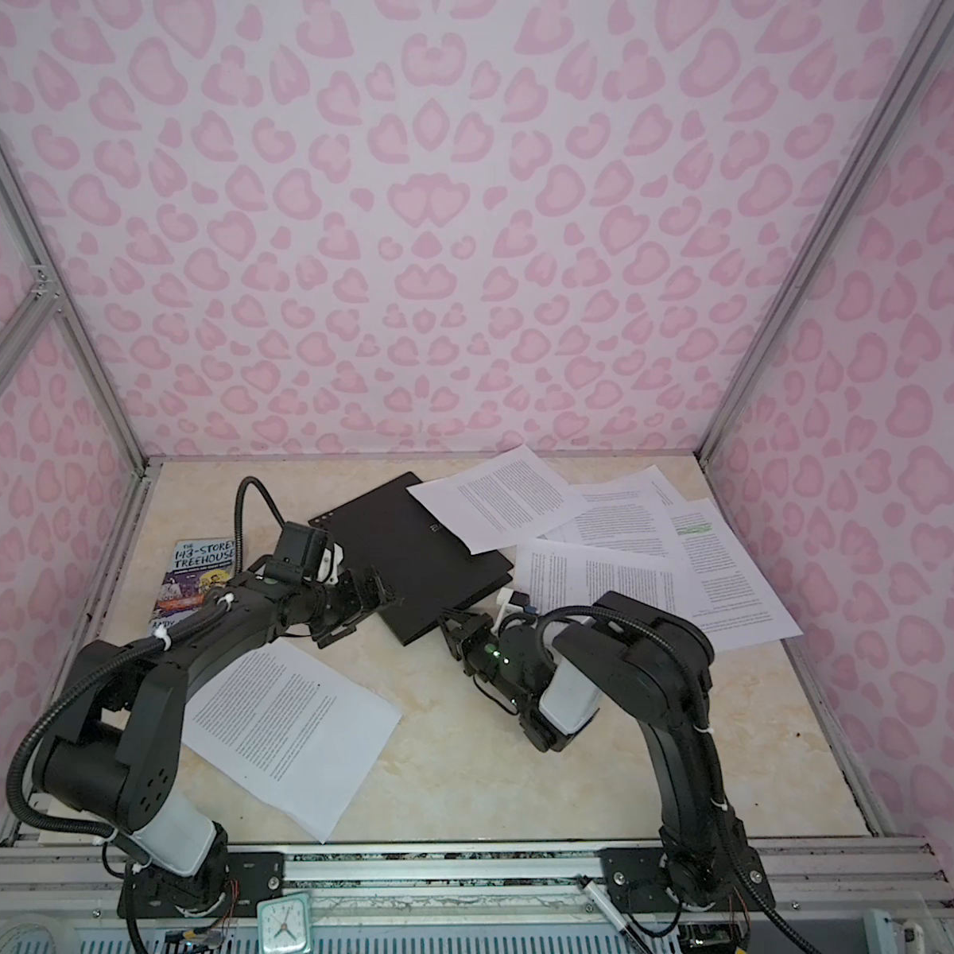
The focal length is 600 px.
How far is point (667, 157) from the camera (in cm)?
84.3
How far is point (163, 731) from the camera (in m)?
0.46
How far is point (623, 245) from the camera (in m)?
0.94
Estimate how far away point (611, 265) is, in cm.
96.8
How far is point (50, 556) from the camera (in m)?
0.98
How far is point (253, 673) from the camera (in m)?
0.94
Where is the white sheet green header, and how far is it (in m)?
(730, 587), 1.030 m
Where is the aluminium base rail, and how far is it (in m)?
(29, 892), 0.763 m
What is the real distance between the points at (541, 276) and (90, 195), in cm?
70.3
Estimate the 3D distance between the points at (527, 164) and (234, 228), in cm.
44.6
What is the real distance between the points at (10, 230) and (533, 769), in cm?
108.3
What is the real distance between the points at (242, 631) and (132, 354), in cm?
69.9
